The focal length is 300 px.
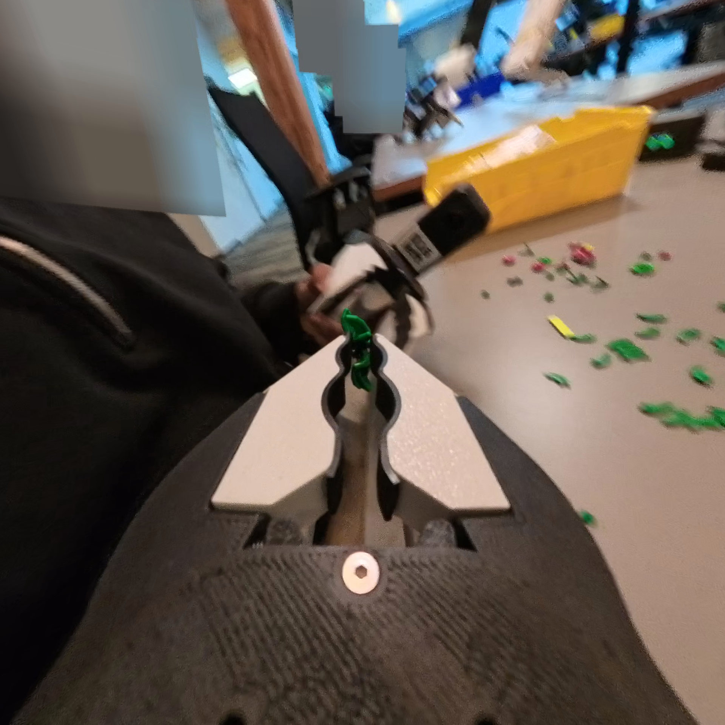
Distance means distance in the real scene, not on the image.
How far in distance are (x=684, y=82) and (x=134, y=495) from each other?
1109mm

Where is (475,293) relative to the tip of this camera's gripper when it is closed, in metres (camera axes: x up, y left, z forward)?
(0.075, -0.147, 0.244)

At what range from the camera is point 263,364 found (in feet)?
0.997

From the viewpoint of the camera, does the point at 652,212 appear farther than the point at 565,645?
Yes

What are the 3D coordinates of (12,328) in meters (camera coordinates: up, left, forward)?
(0.018, 0.181, 0.157)

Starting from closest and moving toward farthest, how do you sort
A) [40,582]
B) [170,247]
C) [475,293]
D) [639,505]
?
[40,582] < [639,505] < [170,247] < [475,293]

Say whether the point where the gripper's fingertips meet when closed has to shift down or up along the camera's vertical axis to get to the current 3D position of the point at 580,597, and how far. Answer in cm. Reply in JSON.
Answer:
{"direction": "down", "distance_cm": 5.3}

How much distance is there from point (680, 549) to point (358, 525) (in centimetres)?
18.3

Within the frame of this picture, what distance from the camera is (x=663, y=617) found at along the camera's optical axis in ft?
0.476

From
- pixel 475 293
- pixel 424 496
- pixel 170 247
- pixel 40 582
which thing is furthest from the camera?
pixel 475 293

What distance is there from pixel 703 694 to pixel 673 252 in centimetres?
38.7

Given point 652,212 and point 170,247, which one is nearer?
point 170,247

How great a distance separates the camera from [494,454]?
0.246 feet

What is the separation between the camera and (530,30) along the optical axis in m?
1.025

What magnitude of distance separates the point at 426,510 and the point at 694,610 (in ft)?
0.600

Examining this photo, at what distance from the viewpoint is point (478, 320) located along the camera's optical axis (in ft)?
1.160

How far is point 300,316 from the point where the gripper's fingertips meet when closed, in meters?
0.200

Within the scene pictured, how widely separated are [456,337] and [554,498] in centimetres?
29.1

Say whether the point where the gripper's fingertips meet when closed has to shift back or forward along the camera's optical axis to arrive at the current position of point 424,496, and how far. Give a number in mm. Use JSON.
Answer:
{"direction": "back", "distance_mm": 86}

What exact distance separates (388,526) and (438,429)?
0.541ft

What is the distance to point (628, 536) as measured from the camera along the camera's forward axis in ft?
0.560

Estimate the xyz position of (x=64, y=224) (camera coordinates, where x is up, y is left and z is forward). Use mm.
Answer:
(93, 202, 206)

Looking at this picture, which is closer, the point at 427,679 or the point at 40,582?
the point at 427,679

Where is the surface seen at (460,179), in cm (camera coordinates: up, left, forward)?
(27.5, -14.7, 45.8)

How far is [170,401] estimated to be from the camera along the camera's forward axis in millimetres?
224

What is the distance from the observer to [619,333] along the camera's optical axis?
0.277 metres

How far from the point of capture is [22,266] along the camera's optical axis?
16.4cm
